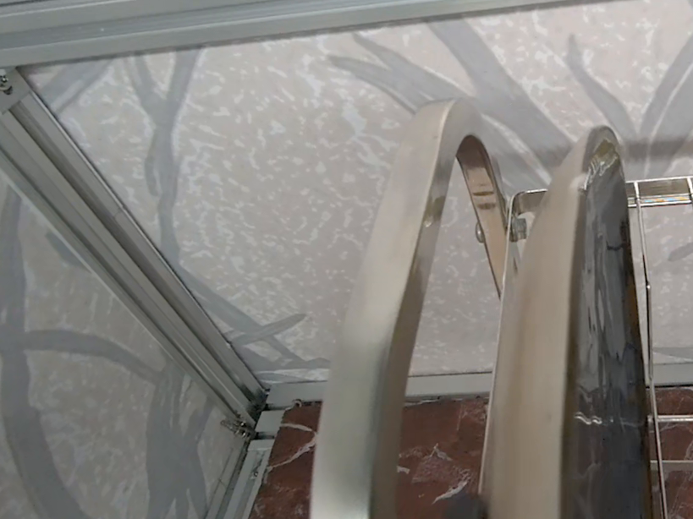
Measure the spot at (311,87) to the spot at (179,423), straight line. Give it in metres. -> approximately 0.363 m
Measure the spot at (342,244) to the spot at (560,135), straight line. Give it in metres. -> approximately 0.211 m
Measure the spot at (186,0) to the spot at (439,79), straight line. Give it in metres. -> approximately 0.150 m
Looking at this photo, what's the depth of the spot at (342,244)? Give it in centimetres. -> approximately 51.2 cm
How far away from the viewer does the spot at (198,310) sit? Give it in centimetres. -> approximately 60.7 cm
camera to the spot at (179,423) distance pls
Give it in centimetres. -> approximately 63.6 cm
